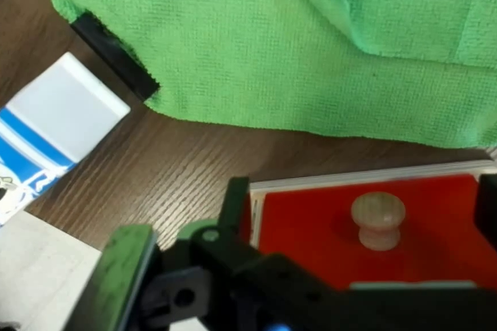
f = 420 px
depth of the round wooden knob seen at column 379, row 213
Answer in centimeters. 18.4 centimeters
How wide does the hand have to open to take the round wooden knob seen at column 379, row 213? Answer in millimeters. 21 millimeters
